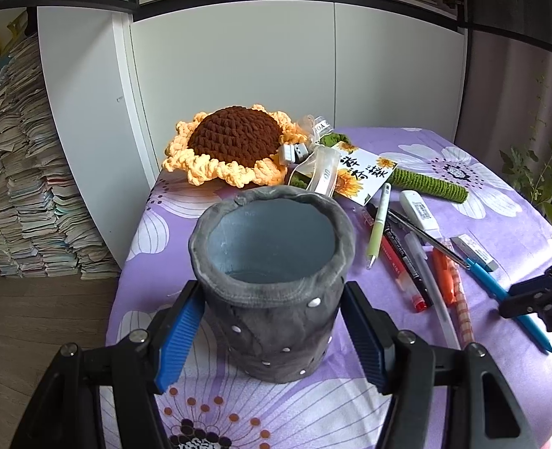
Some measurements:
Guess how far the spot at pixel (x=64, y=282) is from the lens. 832mm
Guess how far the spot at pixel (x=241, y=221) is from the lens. 126mm
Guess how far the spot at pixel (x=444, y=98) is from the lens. 690mm
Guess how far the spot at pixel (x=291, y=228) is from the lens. 128mm
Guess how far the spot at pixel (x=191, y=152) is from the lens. 310mm
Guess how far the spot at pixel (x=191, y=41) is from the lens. 487mm
